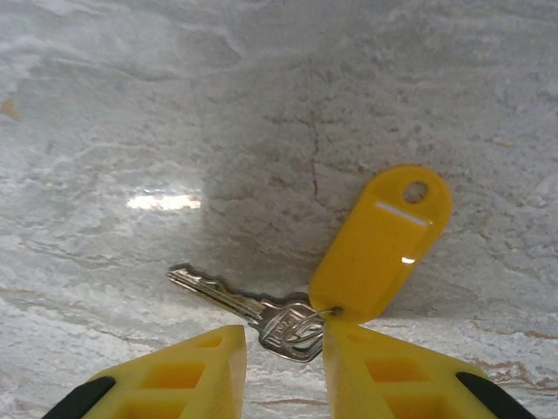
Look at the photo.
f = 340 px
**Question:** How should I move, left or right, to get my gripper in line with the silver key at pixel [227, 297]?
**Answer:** left

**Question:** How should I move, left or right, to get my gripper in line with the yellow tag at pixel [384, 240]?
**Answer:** right

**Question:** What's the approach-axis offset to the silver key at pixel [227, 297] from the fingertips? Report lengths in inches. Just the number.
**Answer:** 0.4

